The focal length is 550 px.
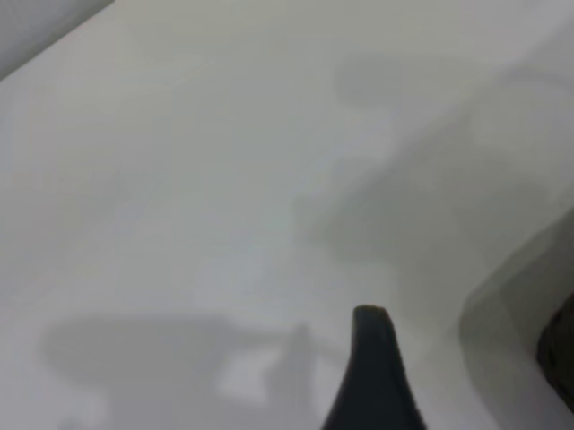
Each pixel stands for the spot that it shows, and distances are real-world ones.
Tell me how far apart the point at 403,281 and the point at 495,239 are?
2.73 inches

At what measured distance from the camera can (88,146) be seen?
0.33 meters

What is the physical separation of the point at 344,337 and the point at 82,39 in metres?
0.24

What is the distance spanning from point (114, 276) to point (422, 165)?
205mm

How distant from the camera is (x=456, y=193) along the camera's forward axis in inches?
14.24

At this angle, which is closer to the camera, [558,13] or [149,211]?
[149,211]

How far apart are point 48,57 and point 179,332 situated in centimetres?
18.6

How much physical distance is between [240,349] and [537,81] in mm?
276

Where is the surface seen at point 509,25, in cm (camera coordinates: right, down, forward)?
(15.5, -14.1, 39.8)

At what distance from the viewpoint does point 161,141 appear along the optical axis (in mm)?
337

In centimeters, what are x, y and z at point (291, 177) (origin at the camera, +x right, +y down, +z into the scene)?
(-0.1, -2.8, 34.6)

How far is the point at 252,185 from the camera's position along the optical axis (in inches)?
13.38

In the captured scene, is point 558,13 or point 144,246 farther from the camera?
point 558,13

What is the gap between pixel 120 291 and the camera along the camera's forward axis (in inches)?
12.29

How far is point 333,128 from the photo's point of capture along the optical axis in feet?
1.18

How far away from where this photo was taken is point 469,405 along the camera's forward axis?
1.091 feet

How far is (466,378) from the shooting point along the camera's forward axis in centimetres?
33.6

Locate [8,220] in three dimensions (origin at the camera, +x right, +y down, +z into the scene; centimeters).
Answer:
(-16.0, 0.0, 31.1)

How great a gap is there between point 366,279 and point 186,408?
0.13 meters

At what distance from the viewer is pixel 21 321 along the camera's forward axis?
300 mm
